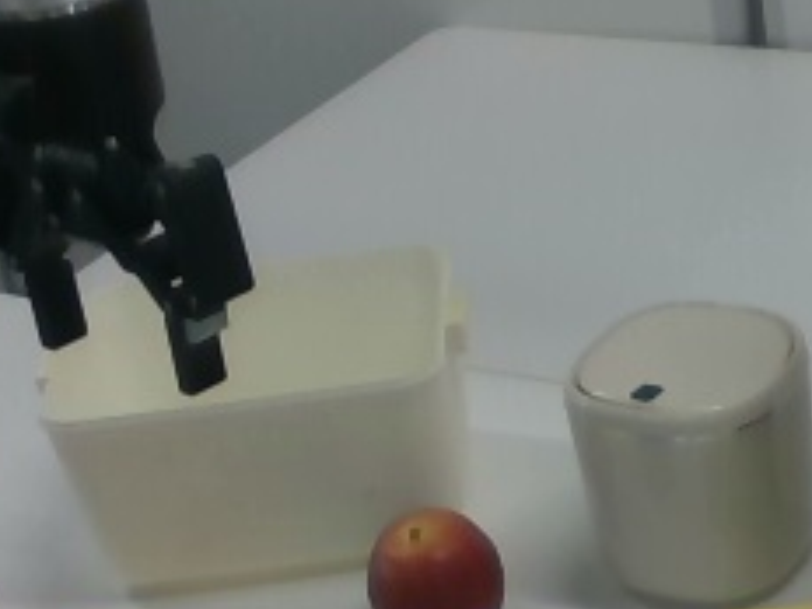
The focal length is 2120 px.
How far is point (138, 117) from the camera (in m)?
0.852
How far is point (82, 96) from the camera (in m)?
0.833
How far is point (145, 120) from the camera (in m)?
0.856
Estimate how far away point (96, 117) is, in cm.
84.0
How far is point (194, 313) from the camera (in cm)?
87.4
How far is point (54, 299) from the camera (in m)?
0.941
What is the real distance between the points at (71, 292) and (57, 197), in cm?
6.9
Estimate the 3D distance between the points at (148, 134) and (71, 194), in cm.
4.1
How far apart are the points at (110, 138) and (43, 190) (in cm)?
5.1
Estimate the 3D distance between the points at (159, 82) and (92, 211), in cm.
5.9
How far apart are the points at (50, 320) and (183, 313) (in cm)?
10.2
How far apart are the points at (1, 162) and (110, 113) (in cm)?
9.7
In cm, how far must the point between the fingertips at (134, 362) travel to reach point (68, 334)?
4.4
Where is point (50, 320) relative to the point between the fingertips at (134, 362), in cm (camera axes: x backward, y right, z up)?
-1.2, -4.0, 2.0
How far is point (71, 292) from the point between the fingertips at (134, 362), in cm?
4.9
